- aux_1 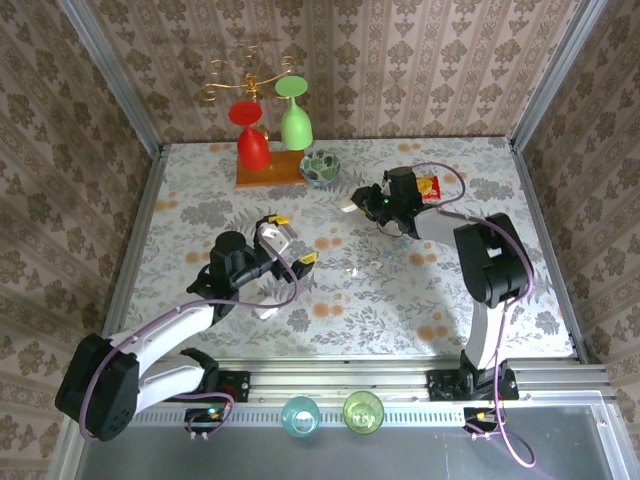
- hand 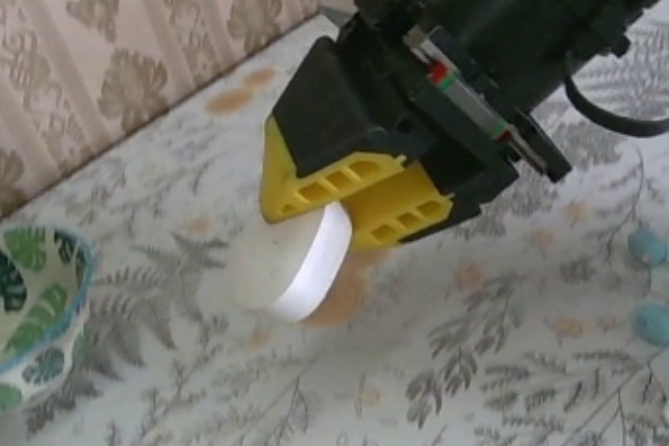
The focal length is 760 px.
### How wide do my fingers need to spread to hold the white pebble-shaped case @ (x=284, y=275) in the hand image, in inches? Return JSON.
{"result_in": 1.9}

